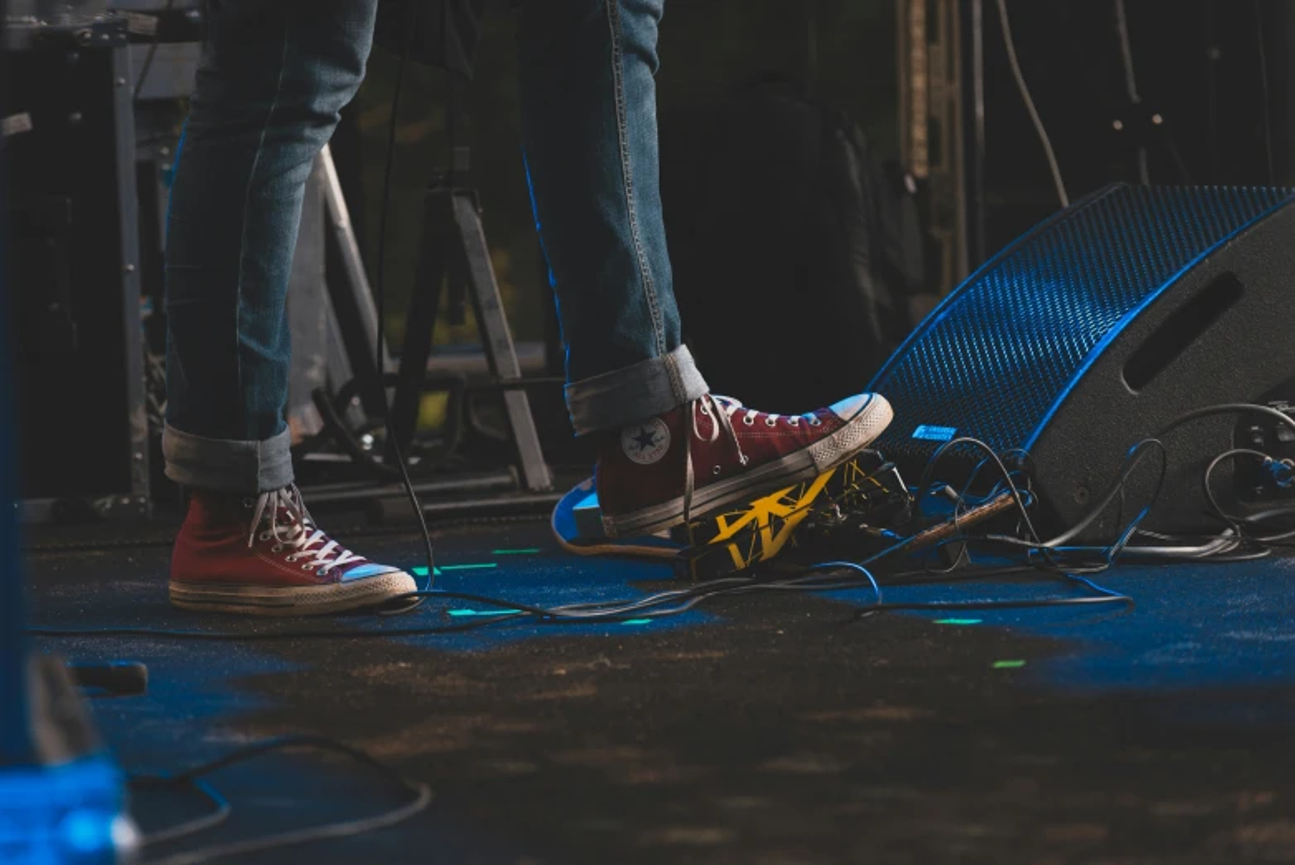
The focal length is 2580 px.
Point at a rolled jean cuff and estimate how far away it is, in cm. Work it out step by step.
Location: (635, 391)
Endpoints: (567, 410), (698, 372)
Apparent size = sqrt((698 - 567)^2 + (410 - 372)^2) = 136 px
True size ≈ 12.9 cm
Distance = focal length * true size / apparent size = 2580 * 12.9 / 136 = 244.7 cm
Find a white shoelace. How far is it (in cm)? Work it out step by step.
Location: (298, 532)
Endpoints: (257, 497), (340, 565)
Apparent size = sqrt((340 - 257)^2 + (565 - 497)^2) = 107 px
True size ≈ 10.2 cm
Distance = focal length * true size / apparent size = 2580 * 10.2 / 107 = 245.9 cm
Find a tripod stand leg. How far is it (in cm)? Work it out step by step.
Location: (500, 340)
Endpoints: (457, 194), (540, 489)
Apparent size = sqrt((540 - 457)^2 + (489 - 194)^2) = 306 px
True size ≈ 39.8 cm
Distance = focal length * true size / apparent size = 2580 * 39.8 / 306 = 335.6 cm
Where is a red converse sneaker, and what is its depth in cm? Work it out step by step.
Location: (722, 456)
Endpoints: (596, 486), (891, 413)
Apparent size = sqrt((891 - 596)^2 + (486 - 413)^2) = 304 px
True size ≈ 29.0 cm
Distance = focal length * true size / apparent size = 2580 * 29.0 / 304 = 246.1 cm
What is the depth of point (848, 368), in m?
3.728
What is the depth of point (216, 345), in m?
2.397
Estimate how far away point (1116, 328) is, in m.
2.663
